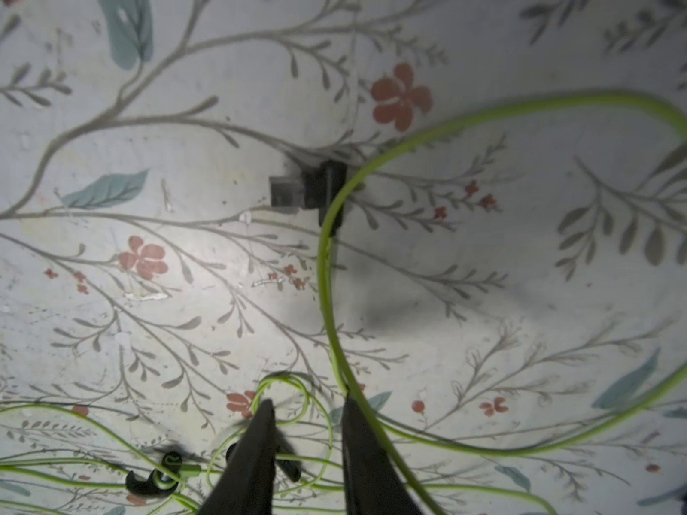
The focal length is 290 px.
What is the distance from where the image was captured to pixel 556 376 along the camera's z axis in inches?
5.01

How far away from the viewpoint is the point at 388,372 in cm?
12.0

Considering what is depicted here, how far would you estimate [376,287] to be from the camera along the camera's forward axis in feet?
0.328

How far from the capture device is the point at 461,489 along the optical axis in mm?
167

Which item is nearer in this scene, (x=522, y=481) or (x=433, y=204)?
(x=433, y=204)

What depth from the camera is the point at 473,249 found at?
9.6cm

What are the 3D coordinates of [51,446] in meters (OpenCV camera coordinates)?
(-0.150, 0.090, 0.133)

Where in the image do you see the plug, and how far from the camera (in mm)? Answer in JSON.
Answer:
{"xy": [317, 191], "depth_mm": 80}

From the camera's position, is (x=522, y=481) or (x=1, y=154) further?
(x=522, y=481)

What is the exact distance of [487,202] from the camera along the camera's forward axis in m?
0.088

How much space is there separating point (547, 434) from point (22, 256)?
223 millimetres

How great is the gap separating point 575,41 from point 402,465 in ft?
0.403

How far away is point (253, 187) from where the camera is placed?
0.080 metres

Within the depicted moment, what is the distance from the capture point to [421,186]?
8.4 centimetres

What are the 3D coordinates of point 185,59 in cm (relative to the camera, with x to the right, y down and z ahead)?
(-3.8, -4.4, 6.4)

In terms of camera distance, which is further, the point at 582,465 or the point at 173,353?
the point at 582,465

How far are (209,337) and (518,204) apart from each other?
0.111m

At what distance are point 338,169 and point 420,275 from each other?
0.044 m
